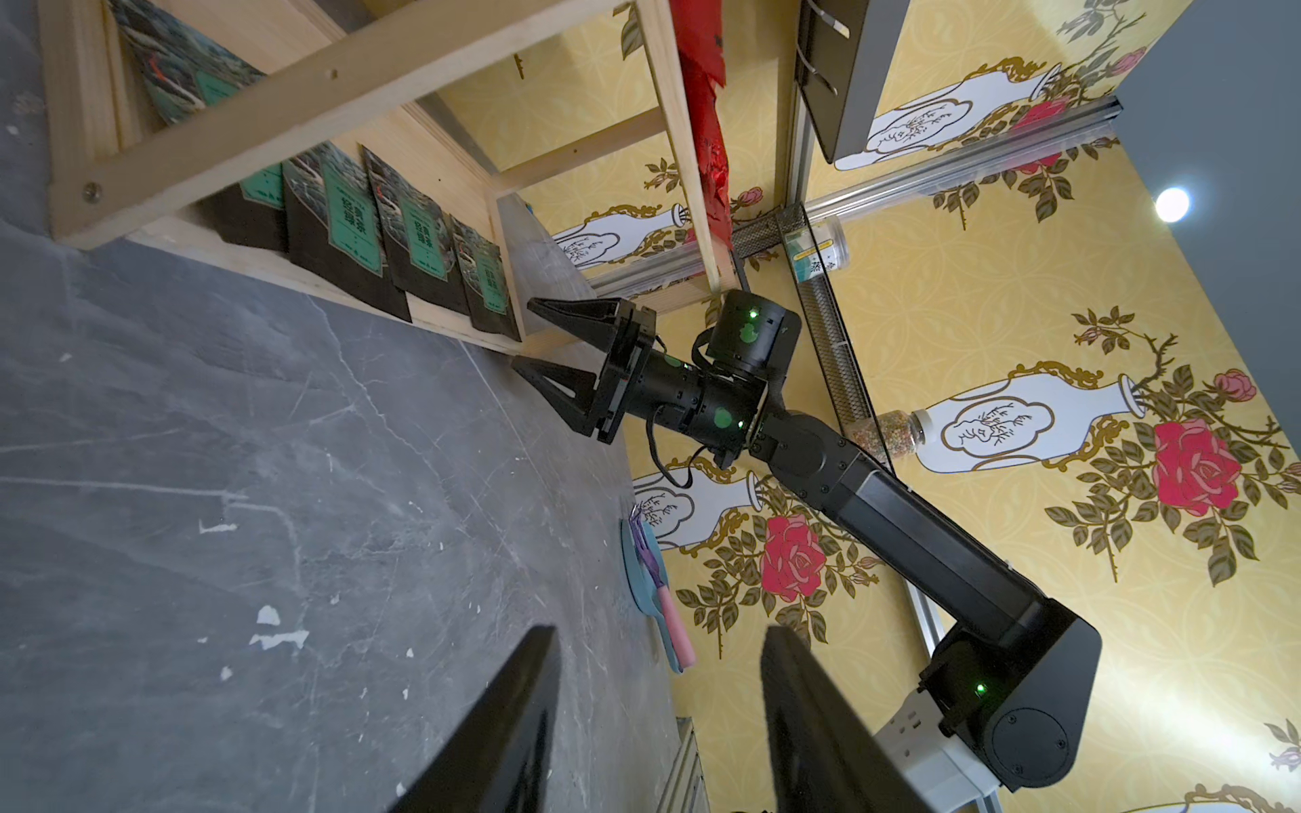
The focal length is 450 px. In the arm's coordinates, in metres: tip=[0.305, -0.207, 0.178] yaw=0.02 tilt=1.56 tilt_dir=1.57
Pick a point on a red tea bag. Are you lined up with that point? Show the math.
Red tea bag: pixel (707, 134)
Where the gripper would land if it went straight down: (37, 791)
Gap right in the image ≈ -0.078 m, after correcting for the viewing angle (in raw pixels, the point is right of the landing spot)
Gap up in the image ≈ 0.168 m
Image right, in the arm's axes = (cos(yaw), sin(yaw)) = (cos(0.02), sin(0.02)) = (1.000, 0.020)
Image up, in the arm's axes = (-sin(yaw), cos(yaw)) = (-0.020, 1.000)
Move = gap right × image right + gap up × image up = -0.078 × (1.000, 0.020) + 0.168 × (-0.020, 1.000) = (-0.081, 0.166) m
New position = tip + move = (0.305, -0.207) + (-0.081, 0.166) = (0.224, -0.041) m
Distance to move = √((-0.081)² + 0.166²) = 0.185 m
Lined up (within 0.02 m)? 0.185 ≥ 0.02, so no
